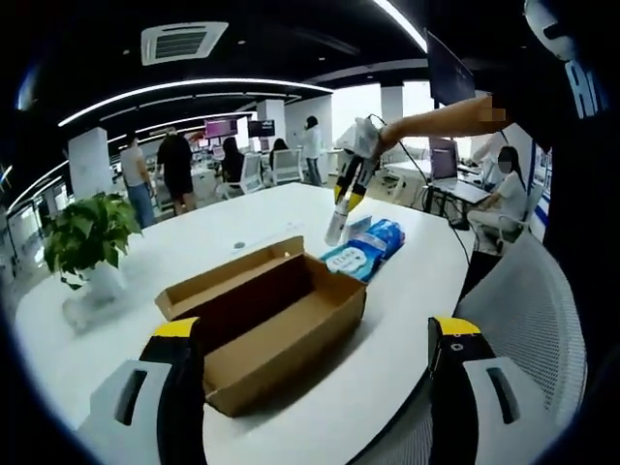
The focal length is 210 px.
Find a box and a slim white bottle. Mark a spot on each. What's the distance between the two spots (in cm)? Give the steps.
Box: at (272, 309), depth: about 37.9 cm
Slim white bottle: at (336, 225), depth: about 47.0 cm
Offset in the image plane: about 21.4 cm
Depth offset = 47.0 - 37.9 = 9.1 cm
Total distance = sqrt(offset in the image plane^2 + depth offset^2) = sqrt(21.4^2 + 9.1^2) = 23.3 cm
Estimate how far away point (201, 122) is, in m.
5.234
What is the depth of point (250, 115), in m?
6.277
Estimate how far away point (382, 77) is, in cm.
398.8
